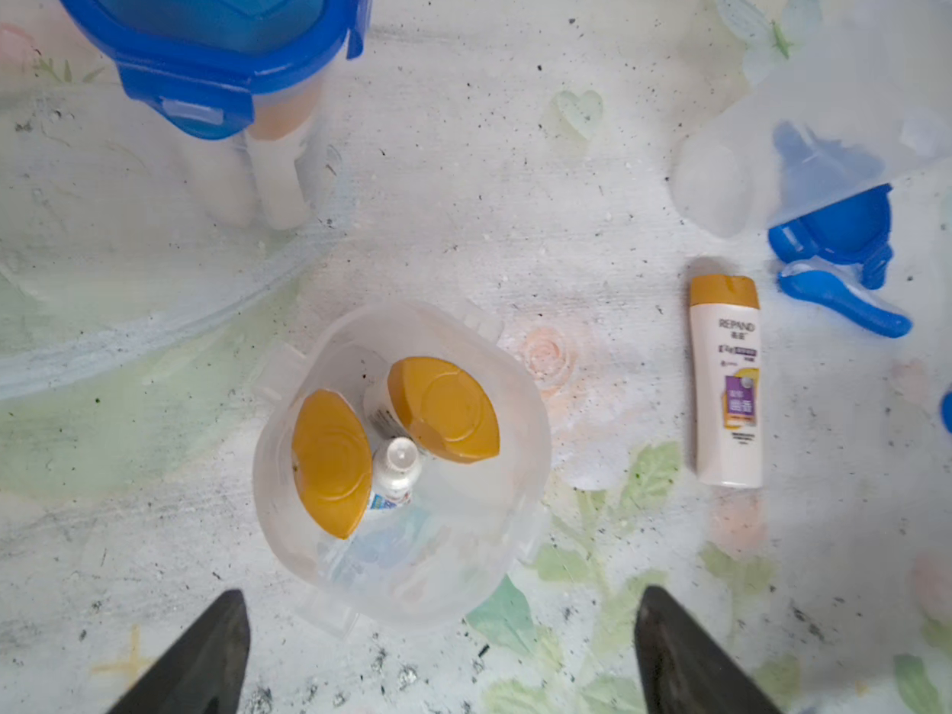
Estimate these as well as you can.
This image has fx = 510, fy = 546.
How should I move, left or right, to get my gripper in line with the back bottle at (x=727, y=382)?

right

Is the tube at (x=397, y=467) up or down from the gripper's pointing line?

down

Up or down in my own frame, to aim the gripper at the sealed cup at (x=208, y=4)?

up

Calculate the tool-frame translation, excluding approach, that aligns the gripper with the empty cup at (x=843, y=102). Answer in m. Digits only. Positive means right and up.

+0.178, +0.070

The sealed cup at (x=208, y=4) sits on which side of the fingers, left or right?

left

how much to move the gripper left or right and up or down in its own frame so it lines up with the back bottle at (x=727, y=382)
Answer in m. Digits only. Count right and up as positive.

+0.163, -0.073

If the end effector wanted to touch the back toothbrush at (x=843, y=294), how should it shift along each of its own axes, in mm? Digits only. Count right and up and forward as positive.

+267, -48, +257

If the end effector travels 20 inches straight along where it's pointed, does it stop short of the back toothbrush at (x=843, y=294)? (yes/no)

no

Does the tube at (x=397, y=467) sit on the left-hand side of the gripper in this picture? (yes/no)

yes

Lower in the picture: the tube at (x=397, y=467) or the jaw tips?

the jaw tips

